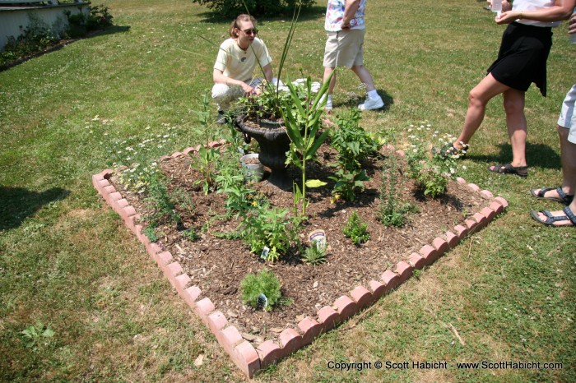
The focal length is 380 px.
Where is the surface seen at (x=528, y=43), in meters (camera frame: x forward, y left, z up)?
(3.65, -2.31, 1.42)

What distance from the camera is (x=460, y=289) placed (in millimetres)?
2807

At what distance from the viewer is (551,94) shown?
609cm

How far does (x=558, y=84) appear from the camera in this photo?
6535mm

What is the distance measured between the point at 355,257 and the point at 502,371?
45.3 inches

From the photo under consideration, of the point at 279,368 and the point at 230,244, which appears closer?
the point at 279,368

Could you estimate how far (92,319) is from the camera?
263 cm

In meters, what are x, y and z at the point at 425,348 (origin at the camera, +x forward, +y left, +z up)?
(2.41, -0.87, -1.00)

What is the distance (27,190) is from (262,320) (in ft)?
10.3

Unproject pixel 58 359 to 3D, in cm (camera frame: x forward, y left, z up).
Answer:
(237, 143, -105)

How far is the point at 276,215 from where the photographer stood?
271 centimetres

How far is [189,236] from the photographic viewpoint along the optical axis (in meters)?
3.07

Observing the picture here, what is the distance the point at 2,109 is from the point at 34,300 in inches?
185

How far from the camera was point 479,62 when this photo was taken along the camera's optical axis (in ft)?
25.3

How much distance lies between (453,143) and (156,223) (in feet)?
11.2

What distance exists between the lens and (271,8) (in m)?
12.8

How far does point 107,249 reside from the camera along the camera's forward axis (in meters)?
3.20

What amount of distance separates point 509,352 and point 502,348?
4cm

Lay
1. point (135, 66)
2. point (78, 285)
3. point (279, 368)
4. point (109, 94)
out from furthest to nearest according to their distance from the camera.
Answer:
1. point (135, 66)
2. point (109, 94)
3. point (78, 285)
4. point (279, 368)

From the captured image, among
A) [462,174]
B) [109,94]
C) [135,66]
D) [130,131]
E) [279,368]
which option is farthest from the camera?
[135,66]

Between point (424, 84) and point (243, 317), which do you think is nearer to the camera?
point (243, 317)

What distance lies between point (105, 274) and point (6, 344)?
0.74 meters

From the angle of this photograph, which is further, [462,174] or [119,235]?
[462,174]
